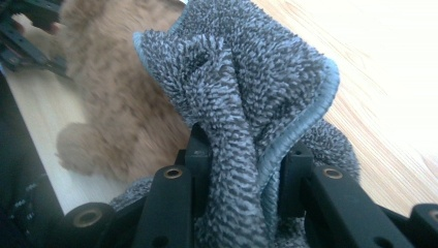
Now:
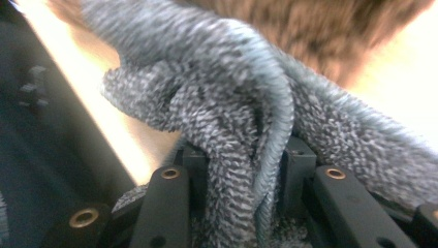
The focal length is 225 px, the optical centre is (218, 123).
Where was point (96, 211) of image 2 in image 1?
on the gripper
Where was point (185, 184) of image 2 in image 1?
on the gripper
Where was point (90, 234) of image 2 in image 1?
on the gripper
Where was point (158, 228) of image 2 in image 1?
on the gripper
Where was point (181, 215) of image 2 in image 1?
on the gripper
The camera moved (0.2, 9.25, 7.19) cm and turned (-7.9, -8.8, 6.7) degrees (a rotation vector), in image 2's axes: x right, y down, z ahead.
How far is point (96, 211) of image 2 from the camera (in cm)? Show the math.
In image 1: it moves with the camera, so can't triangulate
Depth by eye ≈ 6.0 cm
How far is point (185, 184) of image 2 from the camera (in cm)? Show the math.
In image 1: it moves with the camera, so can't triangulate
Depth by eye ≈ 6.9 cm
